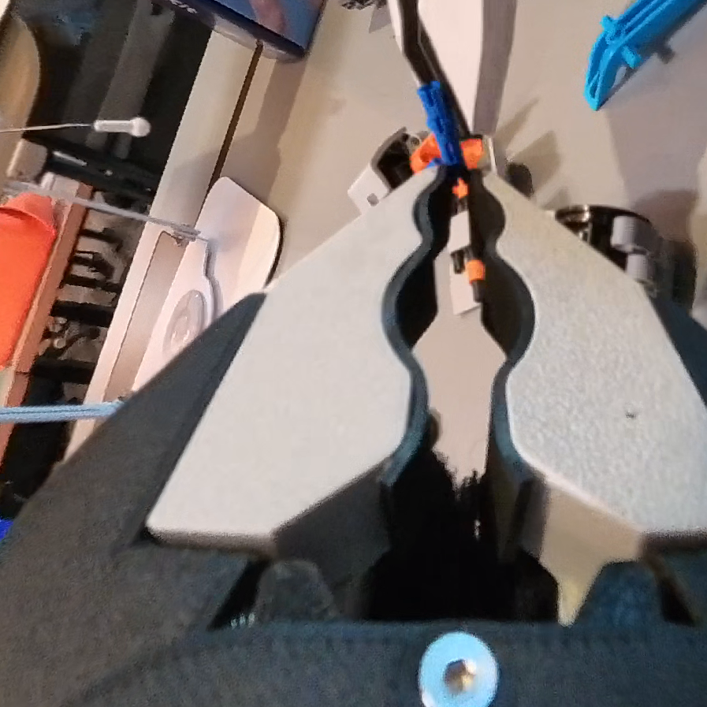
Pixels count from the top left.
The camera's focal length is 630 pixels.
Looking through the camera, the blue pin seen at (435, 115) is about 12.9 cm away.
Looking through the camera, point (135, 340) is about 63.6 cm away.
Looking through the camera, point (42, 135) is about 141.3 cm away.
Looking through the camera, point (21, 93) is about 36.8 cm away.
Looking through the camera, point (586, 24) is about 22.3 cm away.
